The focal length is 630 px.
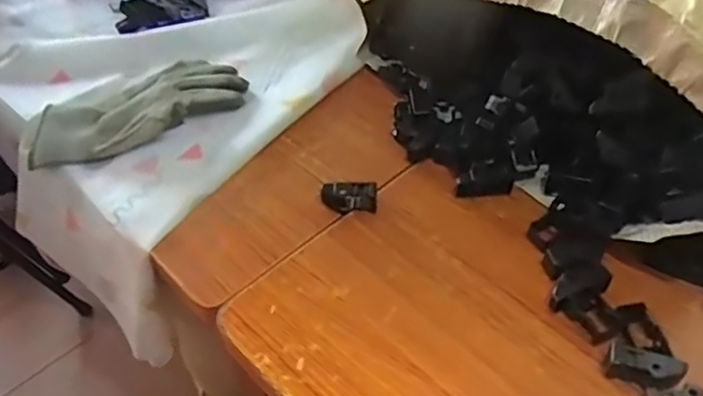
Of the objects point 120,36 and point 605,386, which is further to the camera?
point 120,36

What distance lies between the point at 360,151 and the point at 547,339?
257 millimetres

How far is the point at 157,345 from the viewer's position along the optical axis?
0.599m

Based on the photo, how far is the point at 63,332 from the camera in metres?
1.155

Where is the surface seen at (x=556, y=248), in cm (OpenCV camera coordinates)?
(16.4, 4.1, 50.0)

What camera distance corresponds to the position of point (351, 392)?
1.454ft

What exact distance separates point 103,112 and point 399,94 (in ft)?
0.997

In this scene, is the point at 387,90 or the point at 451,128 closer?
the point at 451,128

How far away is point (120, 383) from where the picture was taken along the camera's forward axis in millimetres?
1078

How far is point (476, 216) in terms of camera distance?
1.791ft

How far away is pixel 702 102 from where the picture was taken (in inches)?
16.72

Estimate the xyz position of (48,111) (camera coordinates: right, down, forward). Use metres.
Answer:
(-0.311, -0.089, 0.640)

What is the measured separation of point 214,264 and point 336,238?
104 millimetres

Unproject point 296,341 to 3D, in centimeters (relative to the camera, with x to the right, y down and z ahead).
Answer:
(-4.2, 10.8, 47.0)

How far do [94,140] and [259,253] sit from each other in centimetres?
21.8

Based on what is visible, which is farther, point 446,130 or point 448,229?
point 446,130

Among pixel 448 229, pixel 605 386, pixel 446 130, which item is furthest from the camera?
pixel 446 130

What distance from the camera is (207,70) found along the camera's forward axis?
0.667 metres

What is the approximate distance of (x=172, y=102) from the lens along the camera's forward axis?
0.596 m

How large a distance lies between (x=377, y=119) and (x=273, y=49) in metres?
0.160

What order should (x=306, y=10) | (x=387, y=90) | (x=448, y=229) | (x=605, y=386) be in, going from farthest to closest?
(x=306, y=10), (x=387, y=90), (x=448, y=229), (x=605, y=386)

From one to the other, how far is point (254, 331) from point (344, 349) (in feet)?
0.232

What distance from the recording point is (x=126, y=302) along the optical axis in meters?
0.564
